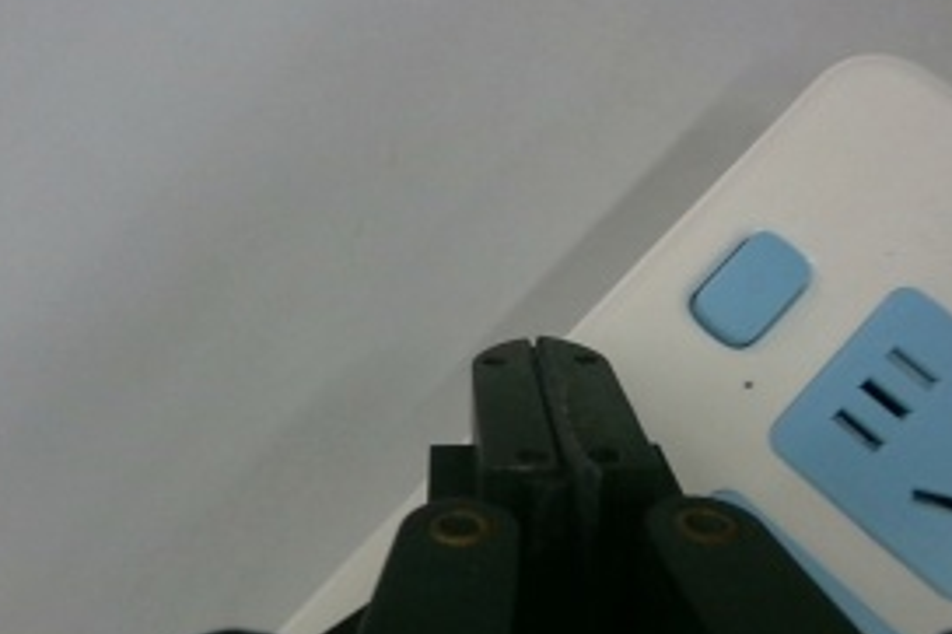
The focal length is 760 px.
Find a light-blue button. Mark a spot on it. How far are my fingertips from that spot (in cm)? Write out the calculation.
Where the fingertips would meet: at (537, 401), depth ~ 11.4 cm
Light-blue button: at (750, 285), depth ~ 11.7 cm
Forward = object depth - fingertip depth = 11.7 - 11.4 = 0.3 cm
Right of the fingertips ~ 3.3 cm
Down from the fingertips ~ -1.8 cm
Distance = sqrt(forward**2 + right**2 + down**2) = sqrt(0.3**2 + 3.3**2 + (-1.8)**2) = 3.8 cm
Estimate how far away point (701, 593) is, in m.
0.061
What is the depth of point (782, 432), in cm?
11.2
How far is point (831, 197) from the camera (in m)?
0.121
